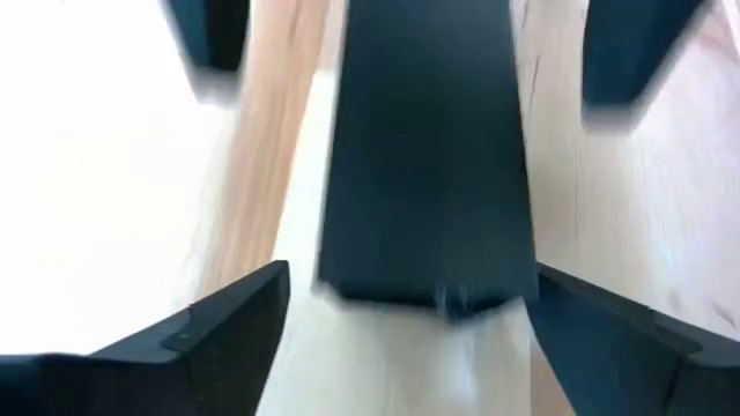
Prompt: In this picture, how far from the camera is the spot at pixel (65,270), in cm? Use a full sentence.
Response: Seen from the camera, the spot at pixel (65,270) lies at a depth of 14.0 centimetres.

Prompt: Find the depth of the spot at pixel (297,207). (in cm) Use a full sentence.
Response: Along the camera's viewing axis, the spot at pixel (297,207) is 14.5 centimetres out.

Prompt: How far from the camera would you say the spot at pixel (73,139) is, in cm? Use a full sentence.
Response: The spot at pixel (73,139) has a depth from the camera of 16.1 centimetres.

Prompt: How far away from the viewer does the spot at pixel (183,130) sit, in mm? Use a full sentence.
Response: The spot at pixel (183,130) appears at a camera distance of 159 millimetres.

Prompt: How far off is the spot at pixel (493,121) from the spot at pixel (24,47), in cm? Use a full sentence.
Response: The vector from the spot at pixel (24,47) to the spot at pixel (493,121) has a length of 22.3 centimetres.

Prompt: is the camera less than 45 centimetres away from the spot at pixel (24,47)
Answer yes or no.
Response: yes

